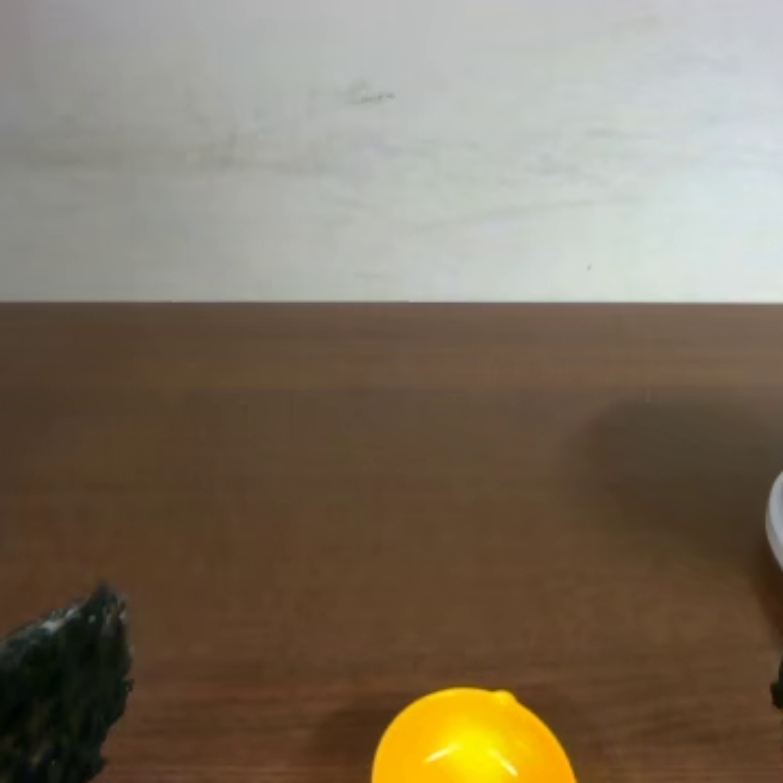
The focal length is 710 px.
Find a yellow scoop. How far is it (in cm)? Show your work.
Location: (468, 738)
Endpoints: (383, 735), (553, 735)
Apparent size = 553 - 383 = 170 px
Real size ≈ 5.7 cm
Depth = focal length × real size / apparent size = 710 × 5.7 / 170 = 23.8 cm
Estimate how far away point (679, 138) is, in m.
0.566
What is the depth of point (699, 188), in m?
0.586
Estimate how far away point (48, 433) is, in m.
0.435
